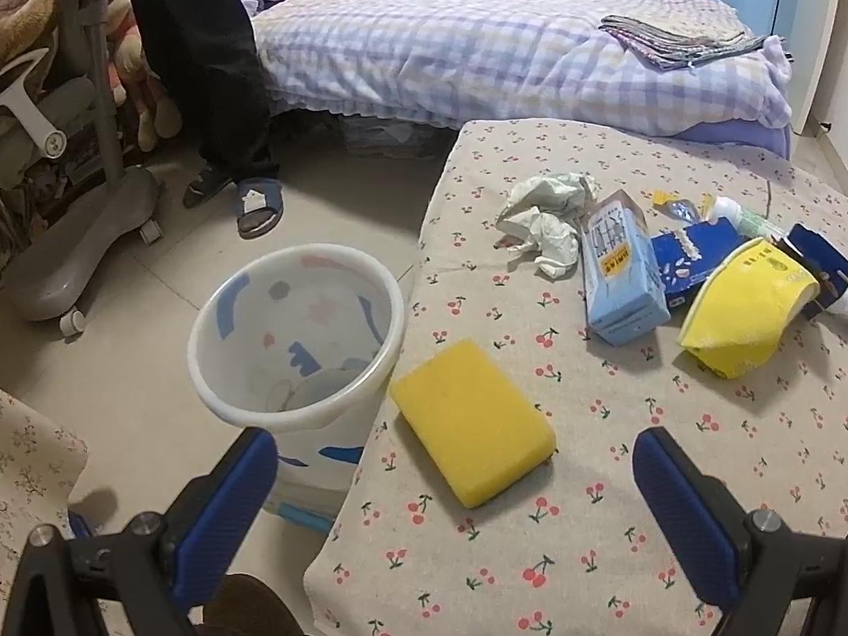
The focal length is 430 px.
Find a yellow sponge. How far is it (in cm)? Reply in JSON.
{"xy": [477, 425], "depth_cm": 21.6}
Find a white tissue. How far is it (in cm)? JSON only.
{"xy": [534, 209], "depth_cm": 33.5}
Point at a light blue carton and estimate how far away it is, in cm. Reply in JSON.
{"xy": [627, 303], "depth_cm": 25.2}
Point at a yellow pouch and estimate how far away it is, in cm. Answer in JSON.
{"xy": [734, 325], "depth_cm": 23.6}
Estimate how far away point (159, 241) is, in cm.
89.9
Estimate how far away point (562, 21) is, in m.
0.564
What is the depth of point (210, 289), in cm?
77.8
